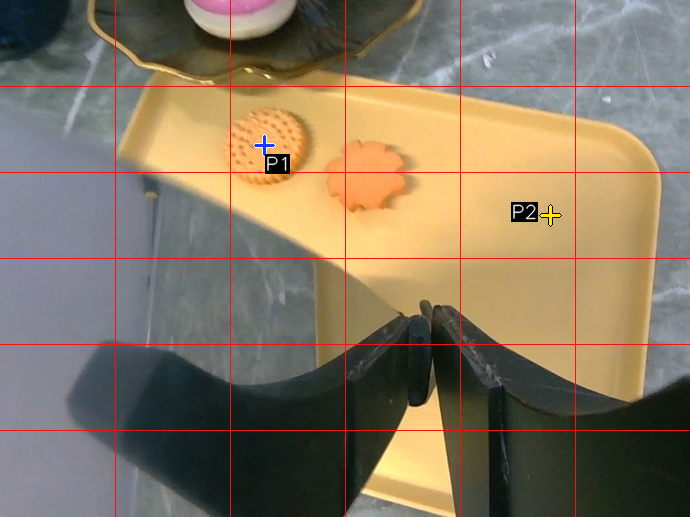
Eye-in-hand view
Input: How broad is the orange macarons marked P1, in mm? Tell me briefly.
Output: 50 millimetres or so.
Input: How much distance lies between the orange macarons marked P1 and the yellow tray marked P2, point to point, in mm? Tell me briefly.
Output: They're about 169 millimetres apart.
